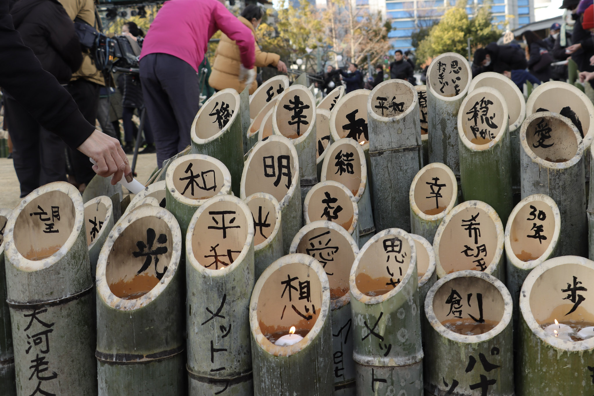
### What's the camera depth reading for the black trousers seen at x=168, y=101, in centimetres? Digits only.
466

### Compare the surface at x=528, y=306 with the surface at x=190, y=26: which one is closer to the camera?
surface at x=528, y=306

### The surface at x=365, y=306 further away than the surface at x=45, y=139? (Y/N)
N

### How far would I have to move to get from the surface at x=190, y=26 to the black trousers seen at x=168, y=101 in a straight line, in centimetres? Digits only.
51

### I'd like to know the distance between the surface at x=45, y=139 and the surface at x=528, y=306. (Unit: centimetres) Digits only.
323

